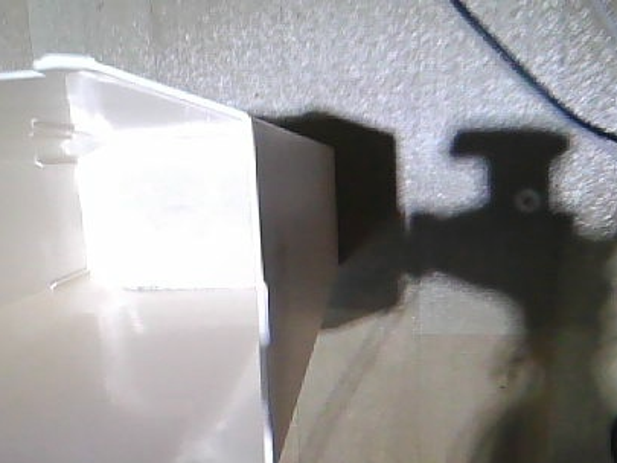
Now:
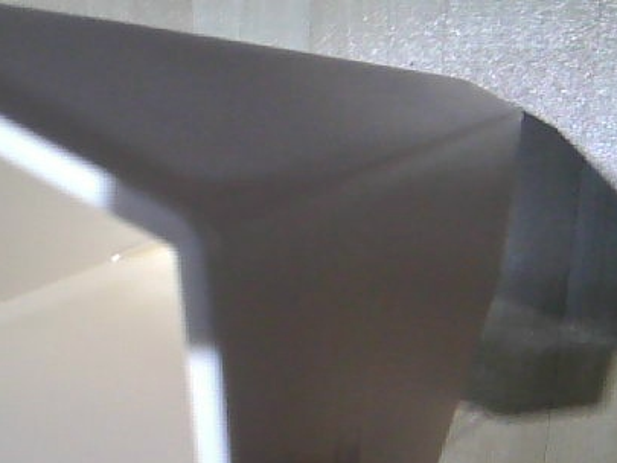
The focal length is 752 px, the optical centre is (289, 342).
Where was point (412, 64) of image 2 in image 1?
[257, 95]
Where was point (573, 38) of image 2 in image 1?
[398, 66]
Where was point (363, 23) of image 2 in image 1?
[205, 57]
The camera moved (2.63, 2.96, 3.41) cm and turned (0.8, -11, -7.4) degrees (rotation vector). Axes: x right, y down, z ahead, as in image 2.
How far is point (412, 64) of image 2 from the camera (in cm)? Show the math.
In image 1: (257, 95)
Lens distortion: small
Corrected for the turn = (257, 95) rotated by (-0.8, 11, 7.4) degrees = (434, 110)
Shift in y = 110 - 64 = 46 px
Pixels from centre = 110 - 342 = -232 px
Depth = (focal length * move down - pixels from centre * move ahead) / shift = (752 * 2.96 - (-232) * 3.41) / 46 = (2225.92 - (-791.12)) / 46 = 3017.04 / 46 = 65.6 cm
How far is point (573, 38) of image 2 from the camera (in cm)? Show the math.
In image 1: (398, 66)
Lens distortion: small
Corrected for the turn = (398, 66) rotated by (-0.8, 11, 7.4) degrees = (587, 90)
Shift in y = 90 - 38 = 52 px
Pixels from centre = 90 - 342 = -252 px
Depth = (focal length * move down - pixels from centre * move ahead) / shift = (752 * 2.96 - (-252) * 3.41) / 52 = (2225.92 - (-859.32)) / 52 = 3085.24 / 52 = 59.3 cm
